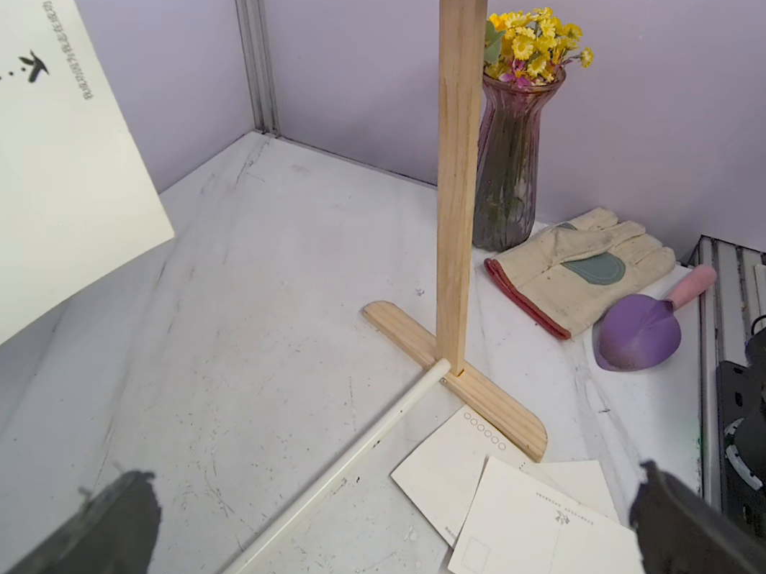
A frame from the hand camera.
How much do the fingers need to go left or right to get in line with the wooden post at pixel [455, 272]? Report lengths in cm. Answer in JSON. Positive means right. Answer: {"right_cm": 4.4}
how far in front of the tool tip is the wooden post at pixel [455, 272], along the approach
Report lengths in cm. Answer in JSON. Answer: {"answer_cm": 29.1}
